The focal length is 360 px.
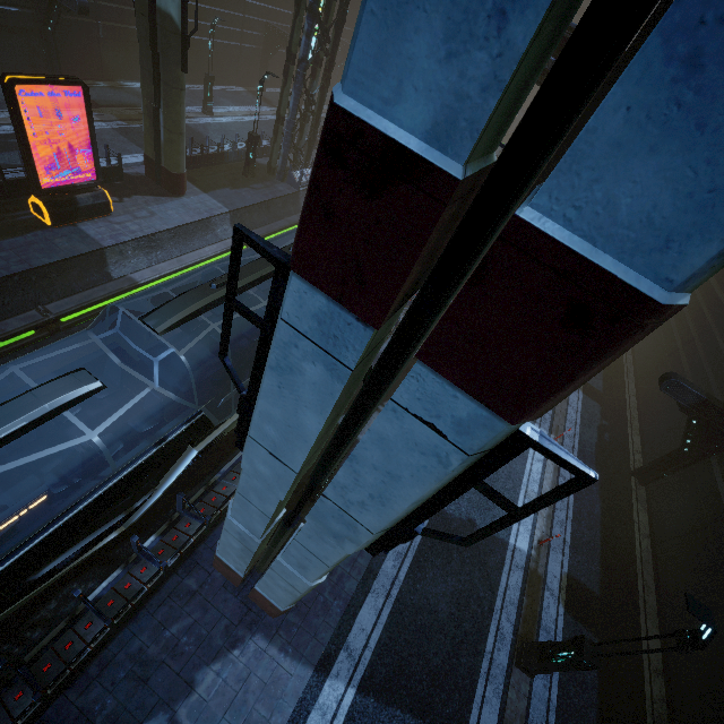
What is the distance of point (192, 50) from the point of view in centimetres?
2758

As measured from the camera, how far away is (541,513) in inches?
539

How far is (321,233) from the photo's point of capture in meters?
2.39

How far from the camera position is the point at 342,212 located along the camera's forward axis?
2236mm

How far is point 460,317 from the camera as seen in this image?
87.1 inches

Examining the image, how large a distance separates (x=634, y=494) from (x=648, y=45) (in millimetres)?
19912

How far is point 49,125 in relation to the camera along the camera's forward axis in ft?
61.0

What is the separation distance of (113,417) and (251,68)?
38691 mm

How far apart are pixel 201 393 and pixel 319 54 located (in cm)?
2146

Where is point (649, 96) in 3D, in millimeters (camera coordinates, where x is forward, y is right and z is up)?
(1389, 1104, 1018)

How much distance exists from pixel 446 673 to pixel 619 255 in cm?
1144

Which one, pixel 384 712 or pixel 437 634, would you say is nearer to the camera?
pixel 384 712

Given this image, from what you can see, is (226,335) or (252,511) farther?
(252,511)

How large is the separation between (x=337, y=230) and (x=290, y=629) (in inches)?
388

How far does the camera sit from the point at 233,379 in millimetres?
4609

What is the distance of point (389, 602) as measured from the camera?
9.89 meters

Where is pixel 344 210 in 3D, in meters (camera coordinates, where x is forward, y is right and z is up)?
(2.22, -0.11, 0.93)

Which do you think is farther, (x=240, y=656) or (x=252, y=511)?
(x=240, y=656)

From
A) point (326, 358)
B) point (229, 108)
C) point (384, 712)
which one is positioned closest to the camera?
point (326, 358)

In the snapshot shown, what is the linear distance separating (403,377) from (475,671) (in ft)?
32.3

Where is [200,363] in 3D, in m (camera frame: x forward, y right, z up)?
(9.02, -4.02, -0.04)

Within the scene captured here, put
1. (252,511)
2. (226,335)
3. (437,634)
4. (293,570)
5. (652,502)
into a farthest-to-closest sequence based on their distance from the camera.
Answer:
(652,502) → (437,634) → (293,570) → (252,511) → (226,335)

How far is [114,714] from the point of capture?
22.8 ft
